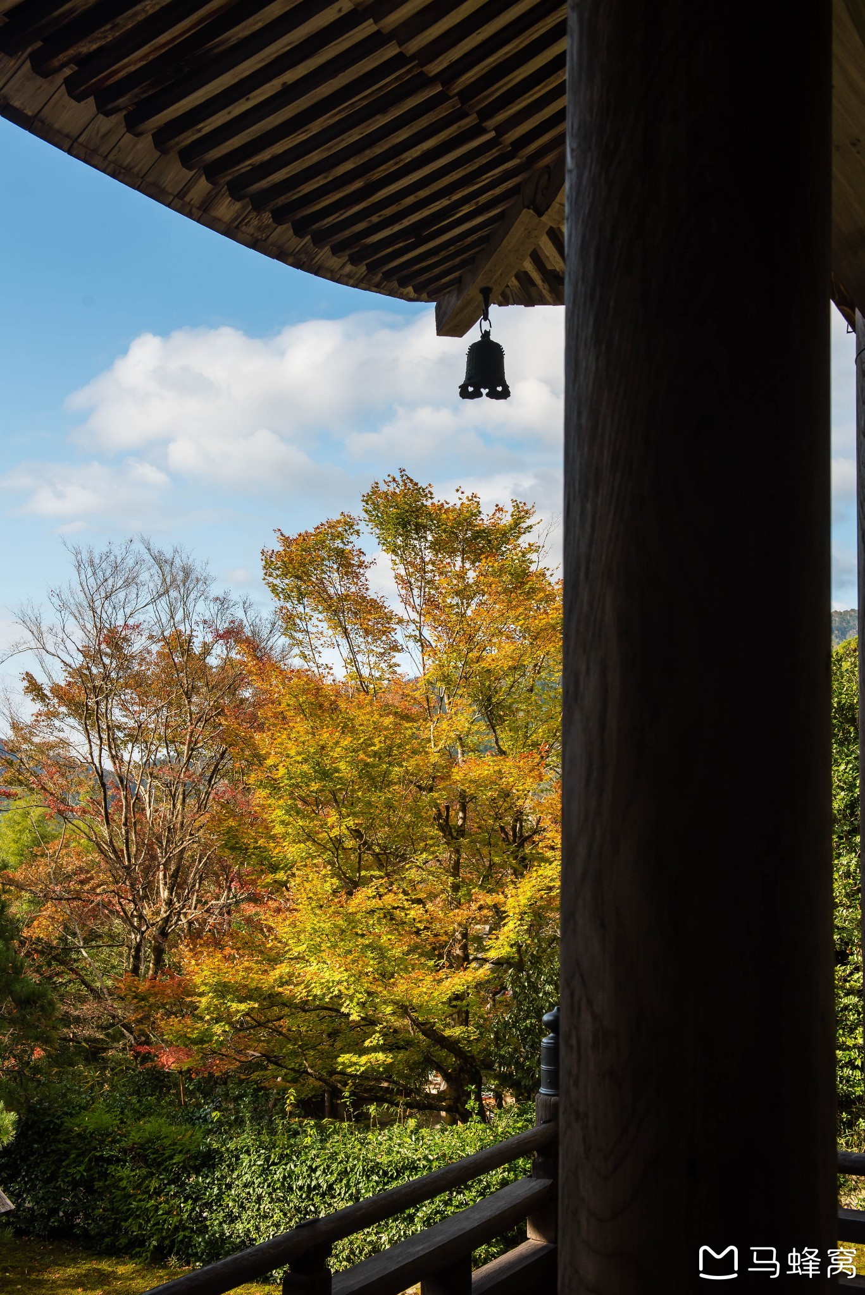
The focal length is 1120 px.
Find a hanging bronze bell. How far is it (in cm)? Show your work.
Pixel: (485, 364)
Edge pixels: (486, 288), (486, 396)
Apparent span = 396 - 288 = 108 px
Actual span ~ 43.0 cm
Distance from the camera = focal length * actual span / apparent span = 1120 * 43.0 / 108 = 445.9 cm
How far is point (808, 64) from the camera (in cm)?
201.0
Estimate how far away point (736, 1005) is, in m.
1.889
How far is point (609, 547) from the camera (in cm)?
197.1
